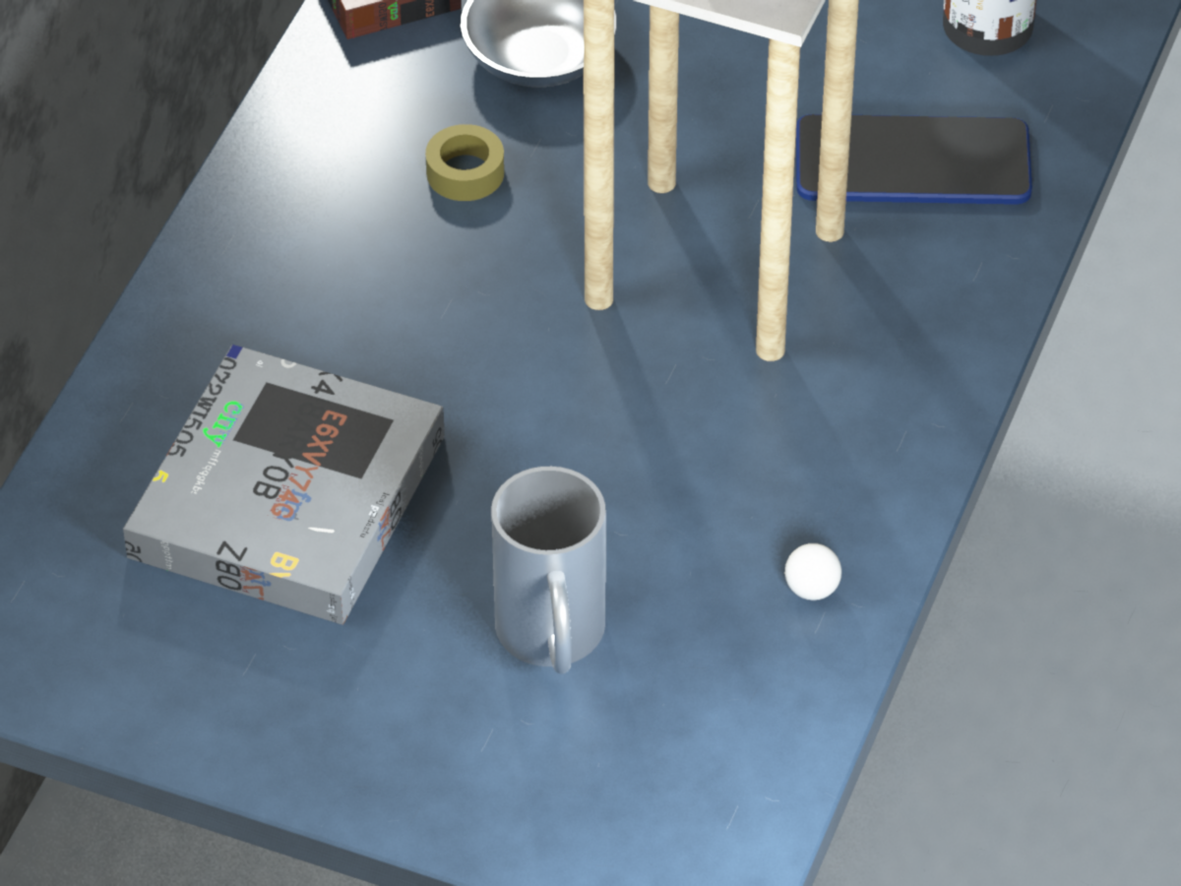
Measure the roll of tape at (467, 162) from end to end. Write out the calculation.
Physical size ≈ 4.9 cm
Edges: (426, 162), (503, 162)
Size in the image = 503 − 426 = 77 px
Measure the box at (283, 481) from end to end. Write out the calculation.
Physical size ≈ 14.6 cm
Edges: (171, 447), (400, 517)
Size in the image = √((400 − 171)² + (517 − 447)²) = 239 px
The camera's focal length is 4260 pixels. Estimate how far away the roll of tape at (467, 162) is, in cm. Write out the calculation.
Distance = focal length × physical size / size in the image = 4260 × 4.9 / 77 = 271.1 cm
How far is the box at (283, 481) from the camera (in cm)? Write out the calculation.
Distance = focal length × physical size / size in the image = 4260 × 14.6 / 239 = 260.2 cm
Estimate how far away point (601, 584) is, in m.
2.475
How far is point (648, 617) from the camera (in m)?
2.524
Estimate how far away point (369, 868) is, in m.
2.425
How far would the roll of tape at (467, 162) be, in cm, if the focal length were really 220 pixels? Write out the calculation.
Distance = focal length × physical size / size in the image = 220 × 4.9 / 77 = 14.0 cm
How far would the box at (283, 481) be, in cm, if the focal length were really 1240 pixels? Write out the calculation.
Distance = focal length × physical size / size in the image = 1240 × 14.6 / 239 = 75.7 cm
